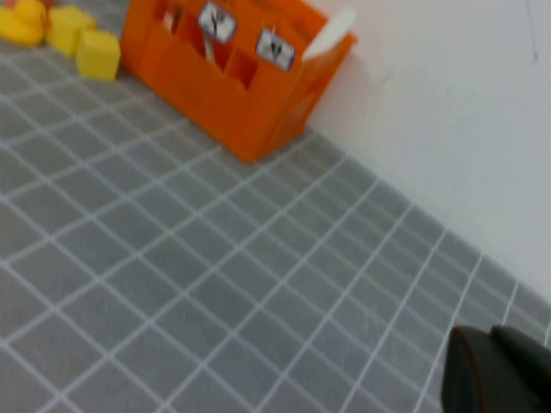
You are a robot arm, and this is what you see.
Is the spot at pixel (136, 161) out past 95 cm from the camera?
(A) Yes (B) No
B
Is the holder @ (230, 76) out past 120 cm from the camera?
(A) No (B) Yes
A
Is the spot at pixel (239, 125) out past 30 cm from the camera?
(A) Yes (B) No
A
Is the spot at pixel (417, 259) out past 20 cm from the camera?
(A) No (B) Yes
B
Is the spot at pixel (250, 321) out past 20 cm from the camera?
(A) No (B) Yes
B
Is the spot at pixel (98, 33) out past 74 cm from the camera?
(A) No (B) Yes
A
